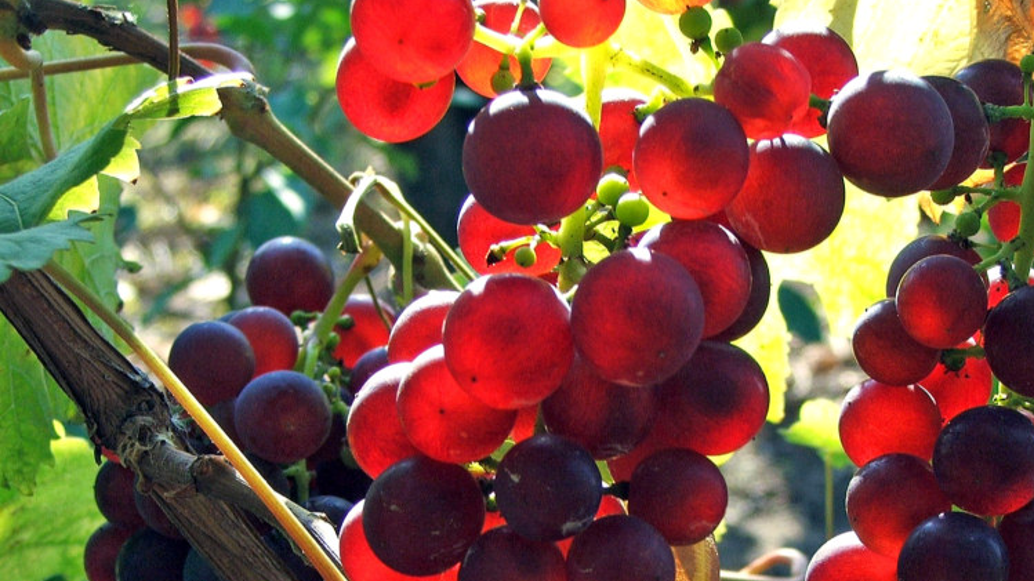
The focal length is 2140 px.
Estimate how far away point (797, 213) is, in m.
0.27
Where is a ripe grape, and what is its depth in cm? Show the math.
Location: (532, 156)
Endpoints: (461, 155), (602, 159)
Size in the image = √((602 - 461)² + (159 - 155)²) = 141 px
Actual size ≈ 1.7 cm
Distance = focal length · actual size / size in the image = 2140 · 1.7 / 141 = 25.8 cm
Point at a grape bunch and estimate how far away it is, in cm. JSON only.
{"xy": [1009, 385], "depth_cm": 28.7}
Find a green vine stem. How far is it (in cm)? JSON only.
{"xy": [224, 447], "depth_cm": 29.0}
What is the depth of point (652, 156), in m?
0.26
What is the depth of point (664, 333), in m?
0.25
